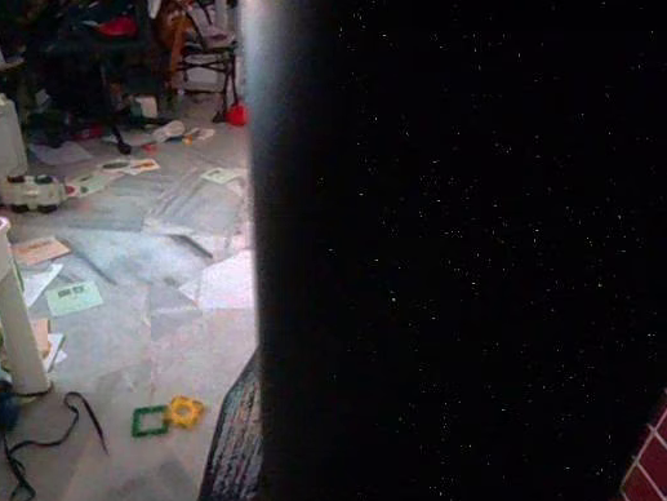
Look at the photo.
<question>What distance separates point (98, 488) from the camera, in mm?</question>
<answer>roughly 940 mm</answer>
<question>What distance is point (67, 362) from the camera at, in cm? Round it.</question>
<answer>roughly 120 cm</answer>
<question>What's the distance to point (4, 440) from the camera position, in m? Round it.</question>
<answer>roughly 1.00 m</answer>
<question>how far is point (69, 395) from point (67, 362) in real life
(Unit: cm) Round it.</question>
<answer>roughly 11 cm</answer>
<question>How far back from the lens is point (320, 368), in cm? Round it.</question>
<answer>roughly 6 cm</answer>
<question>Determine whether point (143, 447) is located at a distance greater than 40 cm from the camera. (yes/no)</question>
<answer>yes</answer>
